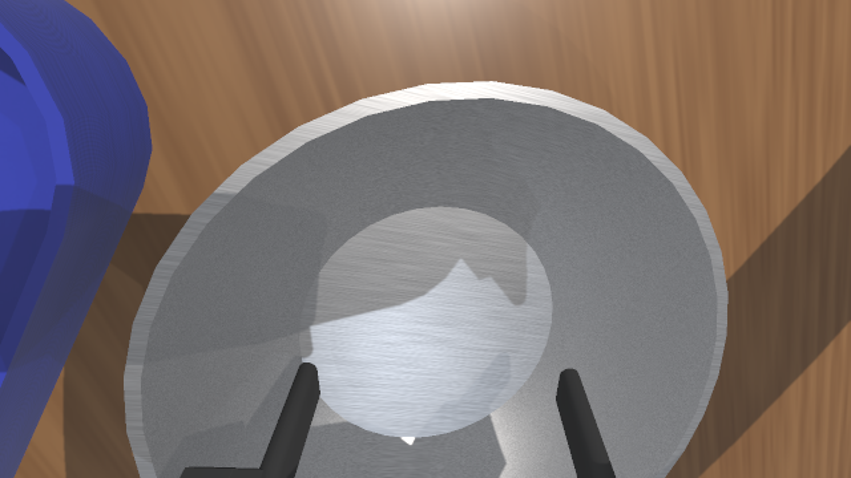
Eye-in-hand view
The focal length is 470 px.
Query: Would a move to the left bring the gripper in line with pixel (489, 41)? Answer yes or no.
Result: no
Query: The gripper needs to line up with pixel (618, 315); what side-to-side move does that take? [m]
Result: 0.053m right.
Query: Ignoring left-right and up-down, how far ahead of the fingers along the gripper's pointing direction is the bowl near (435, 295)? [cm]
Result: 2.1cm more.
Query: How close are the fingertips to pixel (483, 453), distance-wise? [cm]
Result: Pixel (483, 453) is 4.5cm away.
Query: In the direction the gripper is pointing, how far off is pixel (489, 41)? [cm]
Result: 3.8cm from the fingertips.
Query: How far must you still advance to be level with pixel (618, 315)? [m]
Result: Around 0.021m forward.
